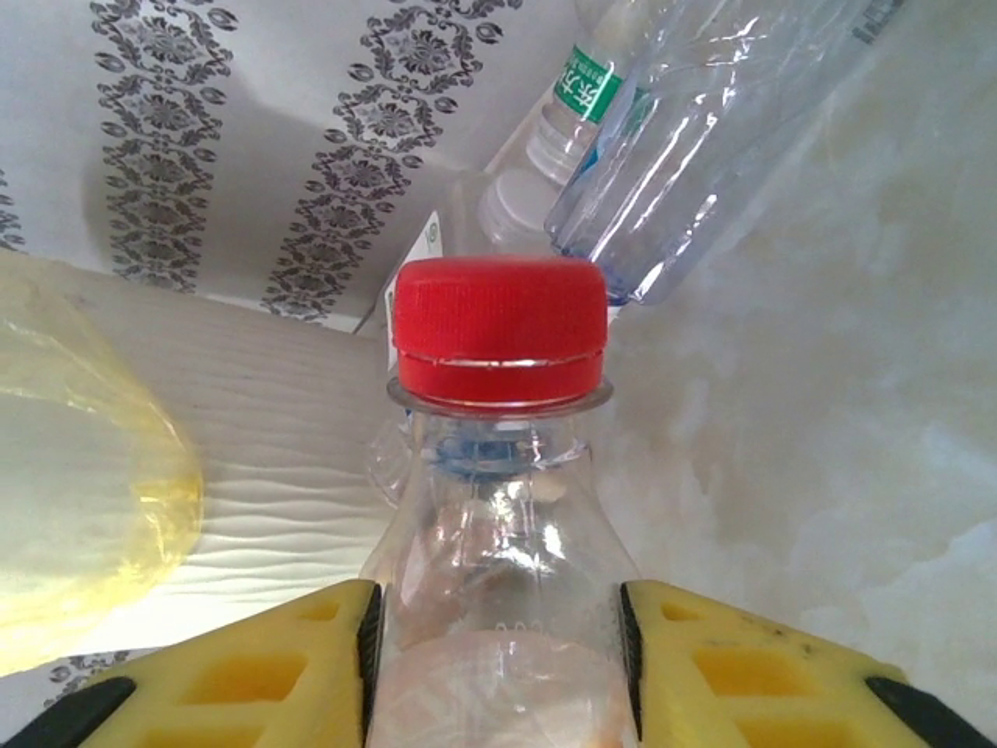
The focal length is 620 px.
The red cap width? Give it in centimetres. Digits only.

1.9

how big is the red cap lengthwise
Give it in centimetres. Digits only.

2.7

